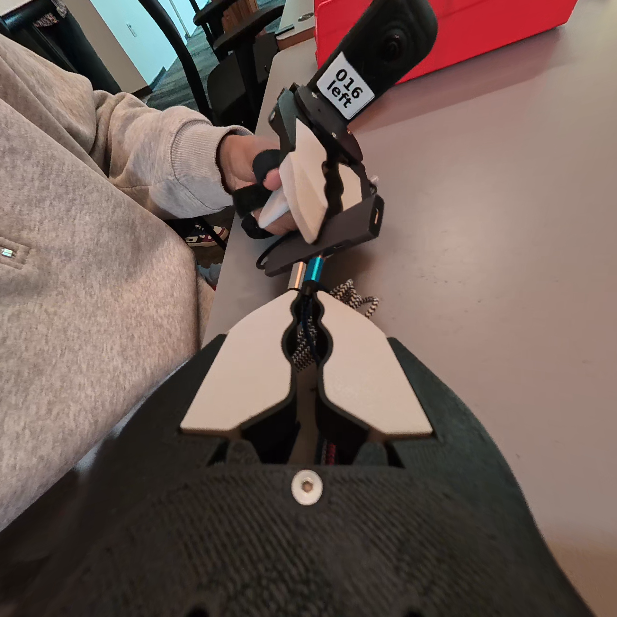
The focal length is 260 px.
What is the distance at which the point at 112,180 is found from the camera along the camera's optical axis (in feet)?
1.007

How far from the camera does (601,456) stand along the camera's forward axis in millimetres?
135

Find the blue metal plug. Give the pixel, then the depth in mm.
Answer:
[314,269], 144 mm

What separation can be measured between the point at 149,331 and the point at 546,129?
0.415 metres

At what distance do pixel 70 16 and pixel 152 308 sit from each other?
3.104ft

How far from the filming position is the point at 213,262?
1407mm

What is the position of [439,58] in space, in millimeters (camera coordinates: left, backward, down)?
(-161, -318, -308)

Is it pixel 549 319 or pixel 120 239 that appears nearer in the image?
pixel 549 319

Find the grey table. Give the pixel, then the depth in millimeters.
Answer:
(500, 234), 209 millimeters

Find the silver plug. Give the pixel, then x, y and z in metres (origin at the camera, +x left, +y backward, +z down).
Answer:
[296,275], at (0.007, -0.147, -0.019)

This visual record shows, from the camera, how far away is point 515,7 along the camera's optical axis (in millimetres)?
280

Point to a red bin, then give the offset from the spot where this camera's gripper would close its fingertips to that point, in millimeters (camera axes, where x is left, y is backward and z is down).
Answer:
[483, 36], offset (-204, -155, -309)

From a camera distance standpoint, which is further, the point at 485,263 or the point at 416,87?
the point at 416,87

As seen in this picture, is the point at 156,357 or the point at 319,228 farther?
the point at 156,357

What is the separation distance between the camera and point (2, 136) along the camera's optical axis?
0.634 feet

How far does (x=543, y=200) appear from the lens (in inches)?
8.31

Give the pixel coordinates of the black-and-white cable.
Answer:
[349, 298]

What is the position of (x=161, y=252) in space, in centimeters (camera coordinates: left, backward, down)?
(16.4, -29.0, -6.2)

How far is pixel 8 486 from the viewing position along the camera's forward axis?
0.148 metres

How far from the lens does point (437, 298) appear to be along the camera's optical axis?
7.91 inches

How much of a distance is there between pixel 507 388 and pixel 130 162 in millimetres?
407

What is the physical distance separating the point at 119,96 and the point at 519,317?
1.551 feet
